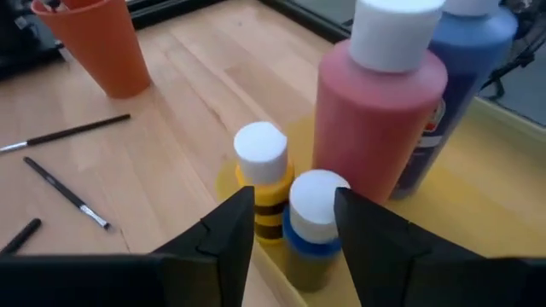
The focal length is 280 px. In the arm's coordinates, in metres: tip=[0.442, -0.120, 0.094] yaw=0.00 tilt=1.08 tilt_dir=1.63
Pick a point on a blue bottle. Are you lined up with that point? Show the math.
Blue bottle: pixel (474, 32)
Going straight down, the gripper lands at: (298, 206)
Error right in the picture ≈ 0.079 m
Error up in the picture ≈ 0.058 m
Picture right, in the arm's axes = (cos(yaw), sin(yaw)) = (cos(0.00), sin(0.00)) = (1.000, 0.000)
Picture up, in the arm's axes = (-sin(yaw), cos(yaw)) = (0.000, 1.000)
Move = error right × picture right + error up × picture up = 0.079 × (1.000, 0.000) + 0.058 × (0.000, 1.000) = (0.079, 0.058) m
Goal = tip + move = (0.442, -0.120) + (0.079, 0.058) = (0.521, -0.062) m
Length of the move = √(0.079² + 0.058²) = 0.098 m
Lined up (within 0.02 m)? 0.098 ≥ 0.02, so no
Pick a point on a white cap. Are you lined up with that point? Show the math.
White cap: pixel (395, 24)
Going straight down, the gripper lands at: (298, 206)
Error right in the picture ≈ 0.033 m
Error up in the picture ≈ 0.029 m
Picture right, in the arm's axes = (cos(yaw), sin(yaw)) = (cos(0.00), sin(0.00)) = (1.000, 0.000)
Picture up, in the arm's axes = (-sin(yaw), cos(yaw)) = (0.000, 1.000)
Move = error right × picture right + error up × picture up = 0.033 × (1.000, 0.000) + 0.029 × (0.000, 1.000) = (0.033, 0.029) m
Goal = tip + move = (0.442, -0.120) + (0.033, 0.029) = (0.475, -0.091) m
Length of the move = √(0.033² + 0.029²) = 0.044 m
Lined up (within 0.02 m)? 0.044 ≥ 0.02, so no
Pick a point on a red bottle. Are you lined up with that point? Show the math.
Red bottle: pixel (381, 76)
Going straight down, the gripper lands at: (298, 206)
Error right in the picture ≈ 0.032 m
Error up in the picture ≈ 0.027 m
Picture right, in the arm's axes = (cos(yaw), sin(yaw)) = (cos(0.00), sin(0.00)) = (1.000, 0.000)
Picture up, in the arm's axes = (-sin(yaw), cos(yaw)) = (0.000, 1.000)
Move = error right × picture right + error up × picture up = 0.032 × (1.000, 0.000) + 0.027 × (0.000, 1.000) = (0.032, 0.027) m
Goal = tip + move = (0.442, -0.120) + (0.032, 0.027) = (0.474, -0.093) m
Length of the move = √(0.032² + 0.027²) = 0.042 m
Lined up (within 0.02 m)? 0.042 ≥ 0.02, so no
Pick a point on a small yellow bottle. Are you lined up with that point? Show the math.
Small yellow bottle: pixel (264, 170)
Going straight down, the gripper lands at: (298, 206)
Error right in the picture ≈ -0.016 m
Error up in the picture ≈ 0.023 m
Picture right, in the arm's axes = (cos(yaw), sin(yaw)) = (cos(0.00), sin(0.00)) = (1.000, 0.000)
Picture up, in the arm's axes = (-sin(yaw), cos(yaw)) = (0.000, 1.000)
Move = error right × picture right + error up × picture up = -0.016 × (1.000, 0.000) + 0.023 × (0.000, 1.000) = (-0.016, 0.023) m
Goal = tip + move = (0.442, -0.120) + (-0.016, 0.023) = (0.426, -0.097) m
Length of the move = √((-0.016)² + 0.023²) = 0.028 m
Lined up (within 0.02 m)? 0.028 ≥ 0.02, so no
